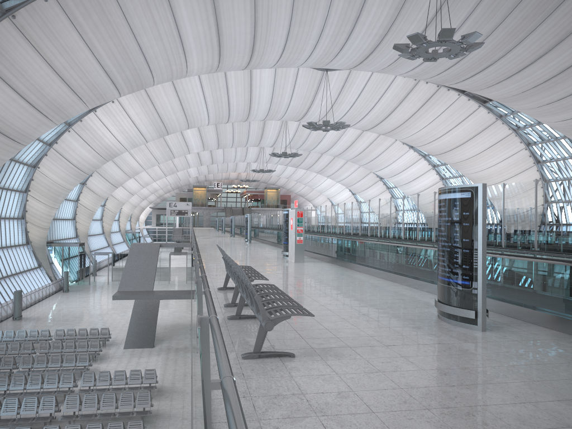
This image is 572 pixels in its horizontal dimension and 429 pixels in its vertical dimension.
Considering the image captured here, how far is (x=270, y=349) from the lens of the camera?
5285 mm

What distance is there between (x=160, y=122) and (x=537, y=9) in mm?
30477

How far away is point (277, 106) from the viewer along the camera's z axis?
4634cm

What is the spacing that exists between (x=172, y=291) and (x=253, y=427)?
71.9 feet

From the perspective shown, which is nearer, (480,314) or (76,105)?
(480,314)

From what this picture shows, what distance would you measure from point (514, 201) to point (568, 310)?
3869 mm

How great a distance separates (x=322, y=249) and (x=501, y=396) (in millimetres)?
14245

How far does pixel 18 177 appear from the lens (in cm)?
3821

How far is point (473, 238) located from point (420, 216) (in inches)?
296

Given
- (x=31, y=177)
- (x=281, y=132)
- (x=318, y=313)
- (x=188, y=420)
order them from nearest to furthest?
(x=318, y=313) → (x=188, y=420) → (x=31, y=177) → (x=281, y=132)

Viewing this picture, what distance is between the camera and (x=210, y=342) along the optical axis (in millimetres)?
5549

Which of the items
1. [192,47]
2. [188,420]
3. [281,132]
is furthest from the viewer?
[281,132]

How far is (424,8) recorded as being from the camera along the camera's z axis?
1051 inches

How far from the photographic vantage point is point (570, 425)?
3349 millimetres

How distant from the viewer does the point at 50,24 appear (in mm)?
22500

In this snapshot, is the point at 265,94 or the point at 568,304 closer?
the point at 568,304

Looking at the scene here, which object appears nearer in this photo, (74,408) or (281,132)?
(74,408)

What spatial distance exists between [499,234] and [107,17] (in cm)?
2069

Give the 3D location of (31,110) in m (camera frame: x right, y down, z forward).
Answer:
(-13.35, -5.43, 25.94)

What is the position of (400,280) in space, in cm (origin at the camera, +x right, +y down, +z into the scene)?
(257, 148, 1114)

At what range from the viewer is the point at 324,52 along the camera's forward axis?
100 feet

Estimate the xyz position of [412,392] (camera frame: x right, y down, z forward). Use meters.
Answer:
(1.01, 1.43, 3.97)

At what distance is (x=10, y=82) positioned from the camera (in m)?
23.9
